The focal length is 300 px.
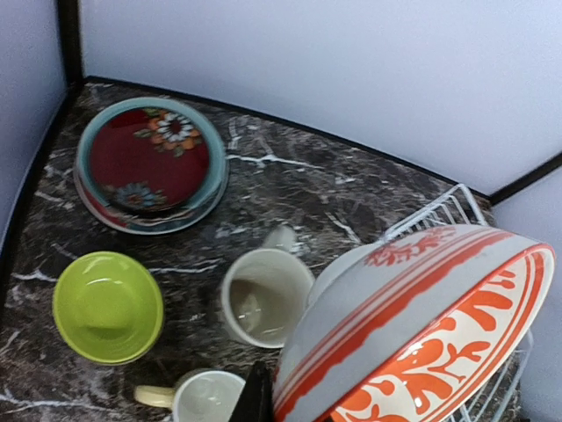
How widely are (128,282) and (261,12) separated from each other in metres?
0.41

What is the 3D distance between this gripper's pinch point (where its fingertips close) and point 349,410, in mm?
46

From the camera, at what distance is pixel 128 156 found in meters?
0.35

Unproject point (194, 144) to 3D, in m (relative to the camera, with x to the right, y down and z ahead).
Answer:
(-0.107, -0.091, 0.392)

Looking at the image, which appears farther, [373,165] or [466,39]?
[373,165]

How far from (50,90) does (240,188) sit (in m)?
0.38

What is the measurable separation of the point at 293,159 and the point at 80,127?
0.37 metres

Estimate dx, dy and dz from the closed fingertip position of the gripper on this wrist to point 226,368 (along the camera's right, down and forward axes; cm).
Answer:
(-6.2, 14.4, 25.1)

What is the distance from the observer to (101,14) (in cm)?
35.4

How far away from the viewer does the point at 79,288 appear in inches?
10.72

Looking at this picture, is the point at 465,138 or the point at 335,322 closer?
the point at 335,322

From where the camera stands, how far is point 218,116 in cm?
50.3

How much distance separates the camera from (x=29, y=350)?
25.4 centimetres

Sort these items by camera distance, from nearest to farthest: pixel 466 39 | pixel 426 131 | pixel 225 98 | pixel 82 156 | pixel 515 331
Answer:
1. pixel 515 331
2. pixel 82 156
3. pixel 466 39
4. pixel 225 98
5. pixel 426 131

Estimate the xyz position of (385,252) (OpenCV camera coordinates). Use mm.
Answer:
(29, 10, 74)

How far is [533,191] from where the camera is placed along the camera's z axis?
70.4 centimetres

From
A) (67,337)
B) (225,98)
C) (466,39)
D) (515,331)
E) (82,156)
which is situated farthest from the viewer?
(225,98)

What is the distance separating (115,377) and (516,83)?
2.749 feet

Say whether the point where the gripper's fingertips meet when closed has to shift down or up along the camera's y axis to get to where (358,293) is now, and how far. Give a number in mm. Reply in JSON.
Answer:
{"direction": "up", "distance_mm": 35}

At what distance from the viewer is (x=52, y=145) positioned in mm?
366

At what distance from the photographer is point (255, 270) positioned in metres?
0.30

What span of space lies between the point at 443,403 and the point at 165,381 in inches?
12.40

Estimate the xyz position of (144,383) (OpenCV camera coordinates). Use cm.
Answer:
(-15.5, 20.5, 29.8)

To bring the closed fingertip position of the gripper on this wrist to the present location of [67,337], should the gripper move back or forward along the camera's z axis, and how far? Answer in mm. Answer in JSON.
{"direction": "forward", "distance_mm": 128}

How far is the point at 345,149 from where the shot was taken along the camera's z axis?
595 mm

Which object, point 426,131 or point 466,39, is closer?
point 466,39

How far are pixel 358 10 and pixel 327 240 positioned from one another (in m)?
0.37
